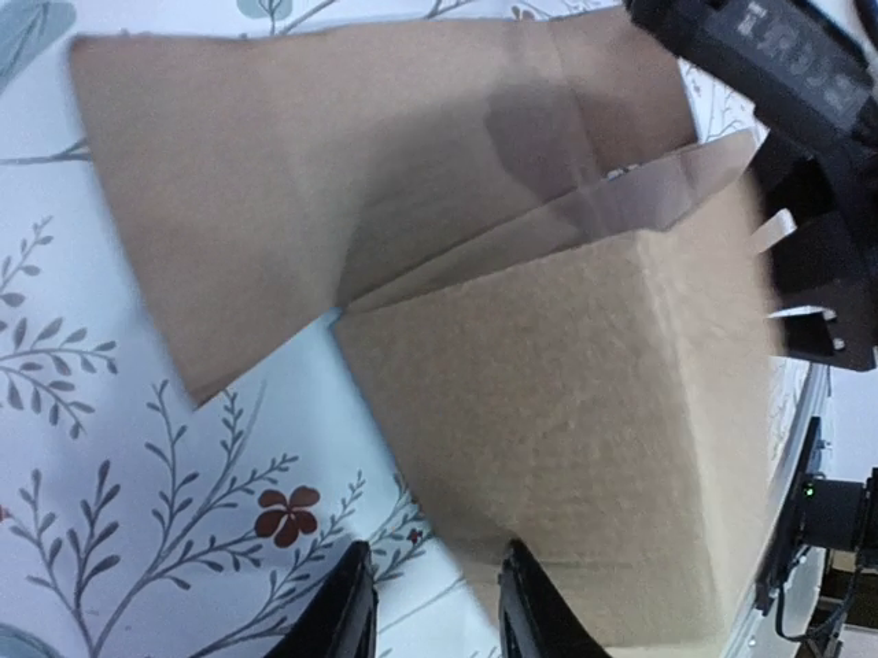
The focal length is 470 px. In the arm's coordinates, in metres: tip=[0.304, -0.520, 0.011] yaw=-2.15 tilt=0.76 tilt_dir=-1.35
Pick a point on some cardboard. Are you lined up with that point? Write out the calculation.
Cardboard: at (553, 332)
Where the gripper would land if lowered vertically: (409, 546)
Offset right in the image ≈ -0.002 m
Offset up in the image ≈ 0.049 m
Image right, in the arm's axes = (cos(yaw), sin(yaw)) = (cos(-2.15), sin(-2.15)) = (-0.547, -0.837)
Image up, in the arm's axes = (-sin(yaw), cos(yaw)) = (0.837, -0.547)
Move = offset right × image right + offset up × image up = -0.002 × (-0.547, -0.837) + 0.049 × (0.837, -0.547) = (0.042, -0.025) m
Target = tip + move = (0.304, -0.520) + (0.042, -0.025) = (0.346, -0.545) m
Length of the move = √(0.042² + (-0.025)²) = 0.049 m
Lined up (within 0.02 m)? 0.049 ≥ 0.02, so no
